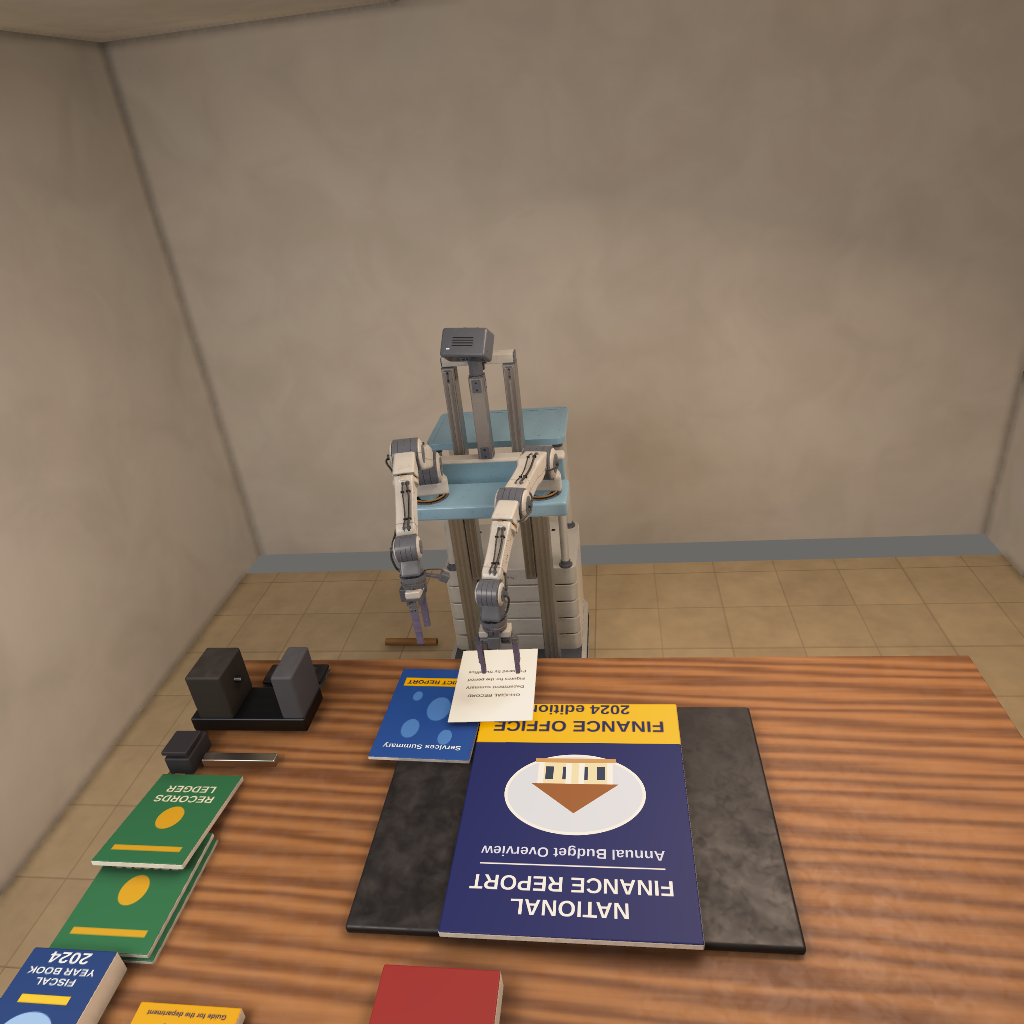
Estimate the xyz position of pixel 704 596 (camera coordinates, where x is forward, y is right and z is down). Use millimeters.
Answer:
(3576, 939, 412)

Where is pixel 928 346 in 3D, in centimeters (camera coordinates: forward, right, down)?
(338.4, 192.1, -76.3)

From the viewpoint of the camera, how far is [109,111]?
10.465 ft

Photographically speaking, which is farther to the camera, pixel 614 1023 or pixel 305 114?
pixel 305 114

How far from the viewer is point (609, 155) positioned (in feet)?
10.327

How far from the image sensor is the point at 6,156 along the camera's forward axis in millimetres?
2634

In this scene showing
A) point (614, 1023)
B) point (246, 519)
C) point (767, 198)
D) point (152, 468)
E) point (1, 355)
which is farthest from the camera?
point (246, 519)

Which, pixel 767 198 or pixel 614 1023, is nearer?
pixel 614 1023

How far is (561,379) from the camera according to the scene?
3653 mm

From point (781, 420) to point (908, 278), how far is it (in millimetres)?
814

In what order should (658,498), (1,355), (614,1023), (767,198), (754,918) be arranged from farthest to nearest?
(658,498) → (767,198) → (1,355) → (754,918) → (614,1023)

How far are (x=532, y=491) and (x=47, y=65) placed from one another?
2.605 m

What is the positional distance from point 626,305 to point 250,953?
9.555ft

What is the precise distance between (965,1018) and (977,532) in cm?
315.2

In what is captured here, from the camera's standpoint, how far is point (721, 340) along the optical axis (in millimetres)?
3474

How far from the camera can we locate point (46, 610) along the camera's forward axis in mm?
2742

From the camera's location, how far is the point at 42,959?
142.1 cm

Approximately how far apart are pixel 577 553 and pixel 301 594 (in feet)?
5.790

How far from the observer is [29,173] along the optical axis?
2.736m

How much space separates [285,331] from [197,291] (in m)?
0.463

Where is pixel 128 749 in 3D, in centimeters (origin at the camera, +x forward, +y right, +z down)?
(305.2, -159.6, 98.8)

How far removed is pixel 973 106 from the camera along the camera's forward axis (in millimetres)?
2921

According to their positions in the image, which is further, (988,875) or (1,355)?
(1,355)
